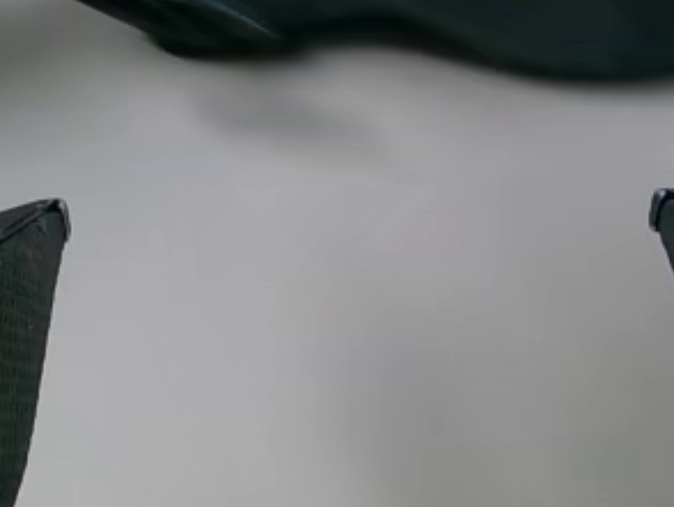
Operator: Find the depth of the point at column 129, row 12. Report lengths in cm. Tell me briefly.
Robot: Measured from the camera, the point at column 129, row 12 is 30.3 cm away.
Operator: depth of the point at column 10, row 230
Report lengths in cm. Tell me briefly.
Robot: Measured from the camera, the point at column 10, row 230 is 8.6 cm away.
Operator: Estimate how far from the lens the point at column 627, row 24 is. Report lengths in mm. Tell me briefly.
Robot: The estimated depth of the point at column 627, row 24 from the camera is 300 mm.
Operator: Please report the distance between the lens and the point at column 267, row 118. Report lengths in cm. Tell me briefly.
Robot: The point at column 267, row 118 sits 29.5 cm from the camera.
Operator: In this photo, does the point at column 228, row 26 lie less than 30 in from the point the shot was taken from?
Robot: yes
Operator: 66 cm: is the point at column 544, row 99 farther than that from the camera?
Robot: no
